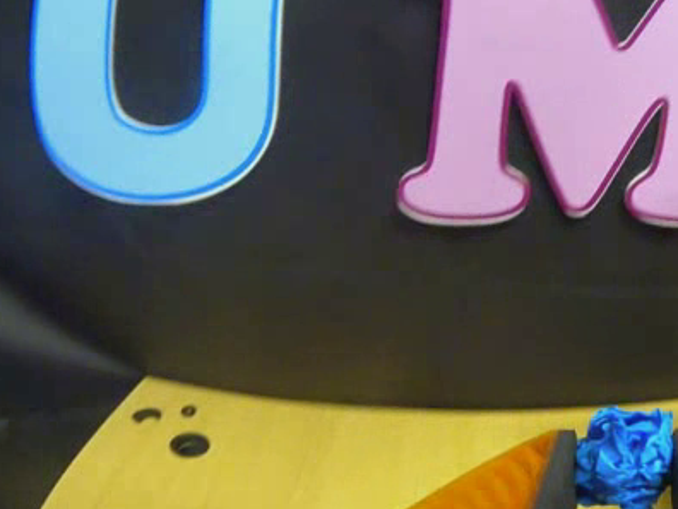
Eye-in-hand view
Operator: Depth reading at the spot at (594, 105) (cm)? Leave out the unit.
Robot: 39.5
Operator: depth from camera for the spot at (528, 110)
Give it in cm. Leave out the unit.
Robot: 41.1
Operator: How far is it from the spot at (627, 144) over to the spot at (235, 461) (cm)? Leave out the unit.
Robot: 56.9
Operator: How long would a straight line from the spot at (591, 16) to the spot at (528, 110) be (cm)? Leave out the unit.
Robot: 10.4
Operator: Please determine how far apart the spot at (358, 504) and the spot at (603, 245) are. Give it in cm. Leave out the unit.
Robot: 39.0
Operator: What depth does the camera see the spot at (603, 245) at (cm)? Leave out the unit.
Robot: 45.6
